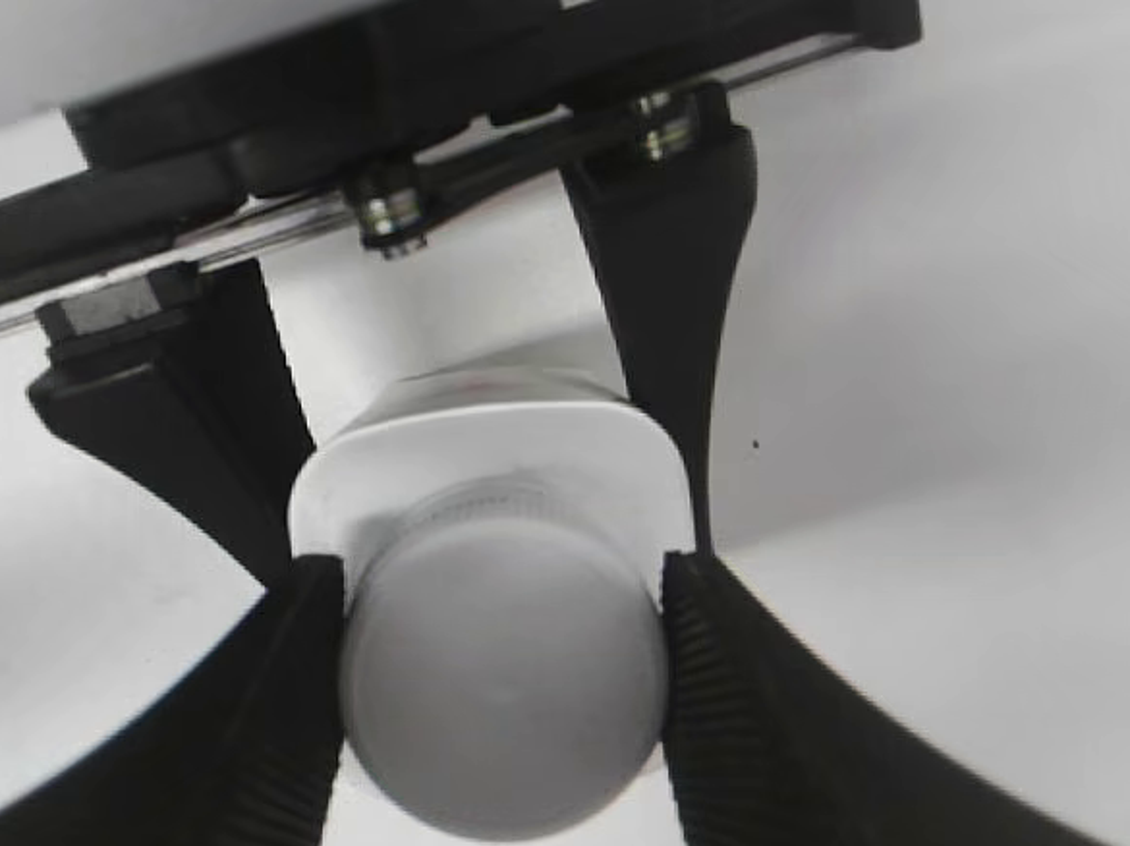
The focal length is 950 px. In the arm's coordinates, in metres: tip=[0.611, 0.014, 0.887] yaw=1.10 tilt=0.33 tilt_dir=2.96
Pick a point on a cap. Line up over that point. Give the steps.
Cap: pixel (503, 684)
Where the gripper would land: (506, 627)
Gap right in the picture ≈ 0.001 m
Gap up in the picture ≈ 0.002 m
Picture right, in the arm's axes = (cos(yaw), sin(yaw)) = (cos(1.10), sin(1.10)) = (0.454, 0.891)
Picture up, in the arm's axes = (-sin(yaw), cos(yaw)) = (-0.891, 0.454)
Move = gap right × picture right + gap up × picture up = 0.001 × (0.454, 0.891) + 0.002 × (-0.891, 0.454) = (-0.001, 0.002) m
Target = tip + move = (0.611, 0.014) + (-0.001, 0.002) = (0.610, 0.016) m
Distance to move = √((-0.001)² + 0.002²) = 0.002 m
Already lined up (within 0.02 m)? 0.002 < 0.02, so yes
